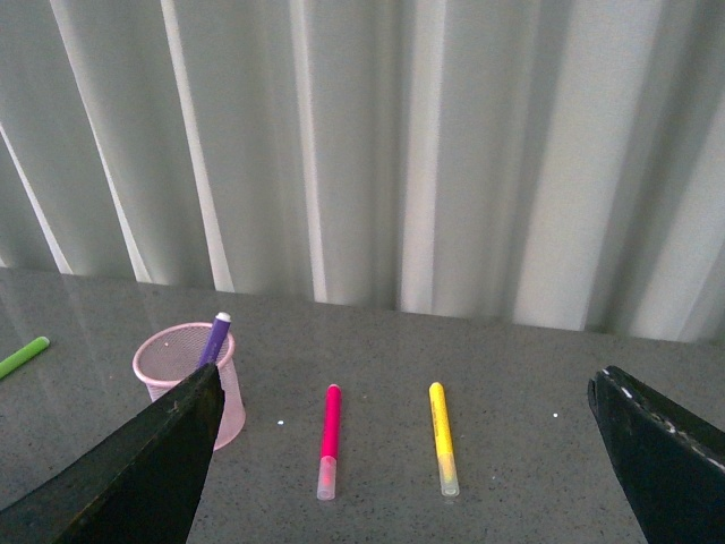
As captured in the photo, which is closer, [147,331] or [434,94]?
[434,94]

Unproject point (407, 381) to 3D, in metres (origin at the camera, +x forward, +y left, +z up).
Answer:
(0.529, -0.052, -0.122)

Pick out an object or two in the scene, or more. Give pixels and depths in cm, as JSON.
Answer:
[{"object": "cup", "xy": [171, 346], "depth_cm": 44.0}, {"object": "pink pen", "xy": [330, 455], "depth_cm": 42.6}]

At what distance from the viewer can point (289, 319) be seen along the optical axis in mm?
647

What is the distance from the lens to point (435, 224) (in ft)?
1.91

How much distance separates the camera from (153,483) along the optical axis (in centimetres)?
7.4

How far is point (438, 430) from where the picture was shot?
17.68 inches

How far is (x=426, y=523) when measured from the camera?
37.7 cm

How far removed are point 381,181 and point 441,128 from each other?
0.12 m

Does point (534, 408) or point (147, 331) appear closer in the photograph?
point (534, 408)

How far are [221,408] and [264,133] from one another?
56.1 centimetres

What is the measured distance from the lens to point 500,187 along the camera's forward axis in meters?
0.57

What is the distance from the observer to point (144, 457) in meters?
0.07

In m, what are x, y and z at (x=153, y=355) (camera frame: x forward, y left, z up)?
(0.420, 0.196, -0.073)

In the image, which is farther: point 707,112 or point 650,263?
point 650,263

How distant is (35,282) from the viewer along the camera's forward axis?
0.74 meters

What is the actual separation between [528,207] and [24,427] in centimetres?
62.7

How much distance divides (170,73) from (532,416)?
0.60 m
